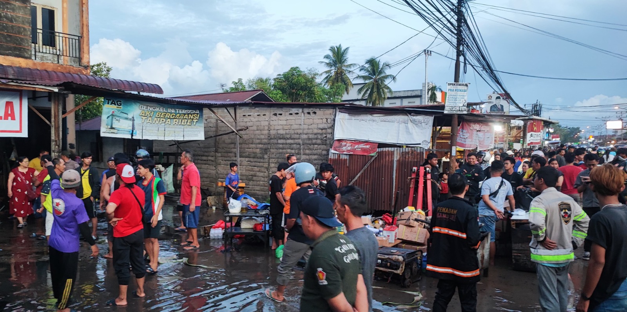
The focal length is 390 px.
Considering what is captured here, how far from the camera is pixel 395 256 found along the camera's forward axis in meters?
6.22

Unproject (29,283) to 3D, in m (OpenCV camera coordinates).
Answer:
(-4.44, 1.99, 6.06)

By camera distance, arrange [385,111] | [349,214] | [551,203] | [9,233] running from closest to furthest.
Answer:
[349,214] < [551,203] < [9,233] < [385,111]

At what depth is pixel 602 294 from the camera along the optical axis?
3105 millimetres

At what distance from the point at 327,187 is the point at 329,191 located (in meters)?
0.10

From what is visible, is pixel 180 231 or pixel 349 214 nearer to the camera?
pixel 349 214

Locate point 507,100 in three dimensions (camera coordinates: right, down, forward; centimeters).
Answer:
(1301, -375, 2597)

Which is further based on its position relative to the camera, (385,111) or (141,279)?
(385,111)

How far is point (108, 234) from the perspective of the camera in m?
7.12

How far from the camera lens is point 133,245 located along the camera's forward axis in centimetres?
518

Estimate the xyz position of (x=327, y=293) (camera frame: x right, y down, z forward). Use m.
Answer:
(0.08, 0.79, 2.22)

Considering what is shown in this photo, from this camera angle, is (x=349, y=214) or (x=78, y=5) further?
(x=78, y=5)

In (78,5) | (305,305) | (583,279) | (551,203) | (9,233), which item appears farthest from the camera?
(78,5)

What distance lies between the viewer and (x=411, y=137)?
38.1 ft

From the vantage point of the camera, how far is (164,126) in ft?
41.2

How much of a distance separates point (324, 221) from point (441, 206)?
2284 mm

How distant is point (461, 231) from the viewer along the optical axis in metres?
4.15

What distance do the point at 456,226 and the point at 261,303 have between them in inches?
116

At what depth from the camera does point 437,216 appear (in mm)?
4371

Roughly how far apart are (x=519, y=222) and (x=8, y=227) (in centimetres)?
1205

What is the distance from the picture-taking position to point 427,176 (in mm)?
9734

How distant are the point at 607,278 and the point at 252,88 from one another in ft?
120

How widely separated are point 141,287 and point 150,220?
128 centimetres
